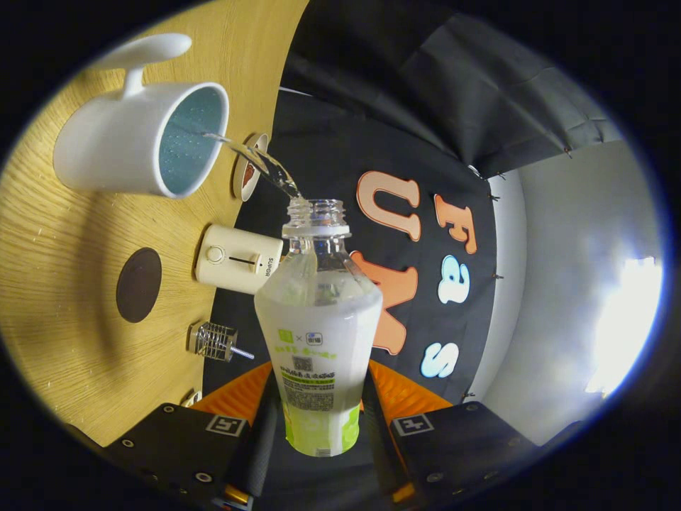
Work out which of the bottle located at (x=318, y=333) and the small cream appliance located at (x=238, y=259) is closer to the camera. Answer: It's the bottle.
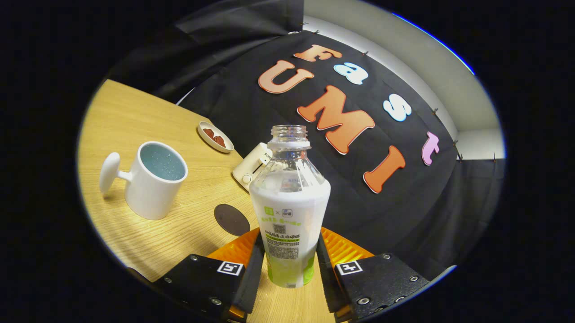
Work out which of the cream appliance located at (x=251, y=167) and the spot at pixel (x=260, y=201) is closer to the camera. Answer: It's the spot at pixel (x=260, y=201).
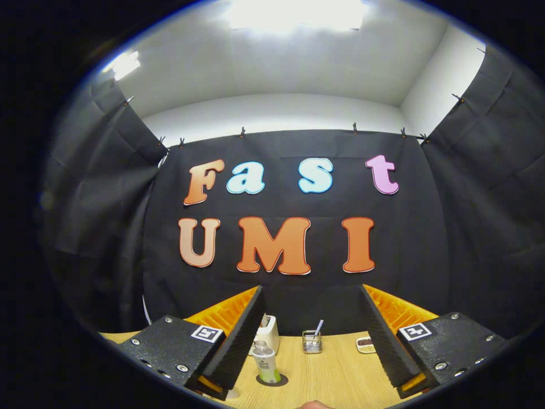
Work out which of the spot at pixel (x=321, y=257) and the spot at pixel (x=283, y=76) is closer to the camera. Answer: It's the spot at pixel (x=321, y=257).
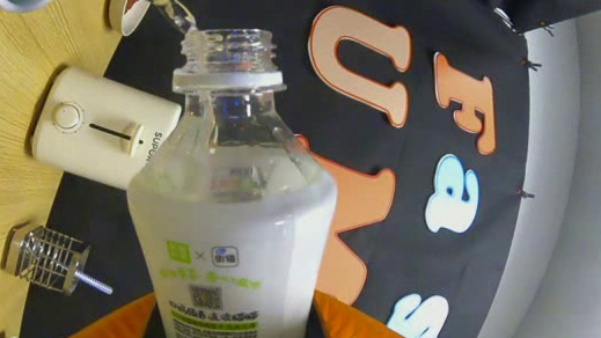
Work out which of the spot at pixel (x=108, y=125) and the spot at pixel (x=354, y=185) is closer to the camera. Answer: It's the spot at pixel (x=108, y=125).
